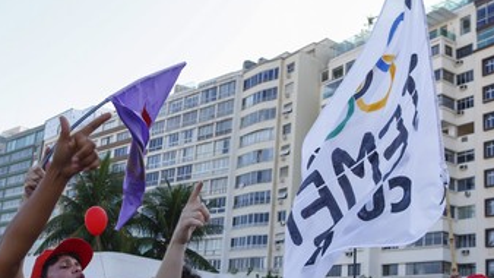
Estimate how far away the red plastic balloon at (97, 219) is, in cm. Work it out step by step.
Edge pixels: (96, 205), (96, 237)
Real span ≈ 37.3 cm
Apparent span = 237 − 205 = 32 px
Focal length ≈ 600 px
Depth = focal length × real span / apparent span = 600 × 37.3 / 32 = 699.4 cm
